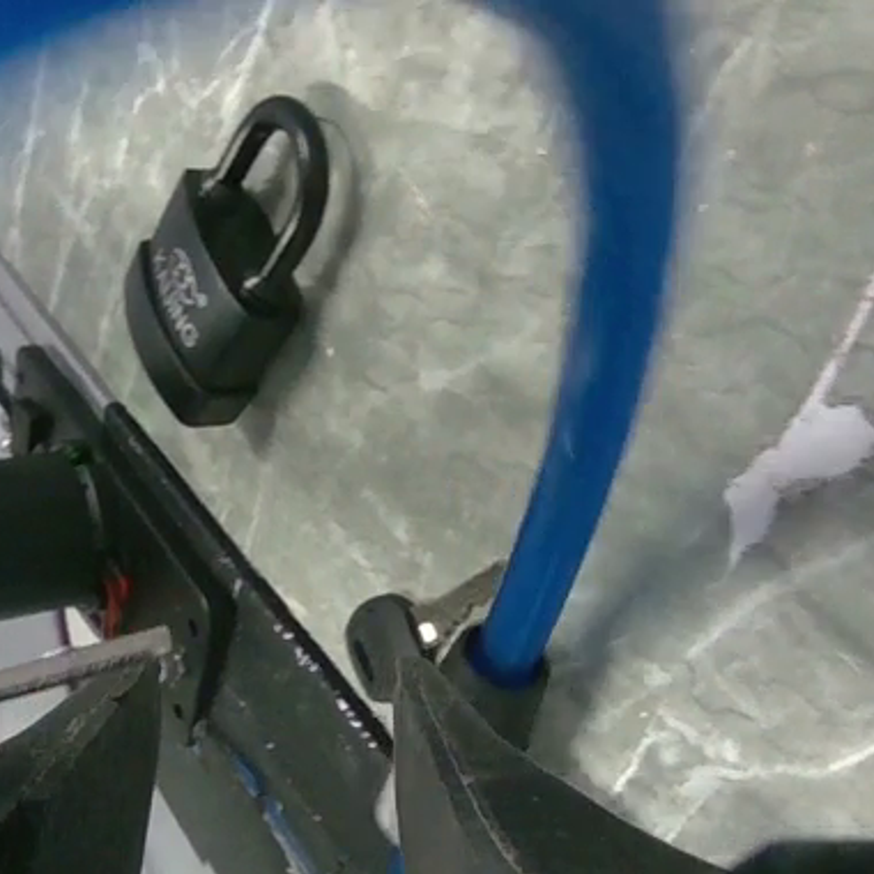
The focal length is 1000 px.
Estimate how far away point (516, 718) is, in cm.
20.8
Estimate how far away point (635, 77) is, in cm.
17.1
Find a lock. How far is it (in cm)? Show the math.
Pixel: (210, 277)
Opposite edges: (163, 214), (303, 299)
Span in pixels = sqrt((303 - 163)^2 + (299 - 214)^2) = 164 px
True span: about 4.6 cm
Distance = focal length * true span / span in pixels = 1000 * 4.6 / 164 = 28.0 cm
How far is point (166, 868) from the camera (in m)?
0.417
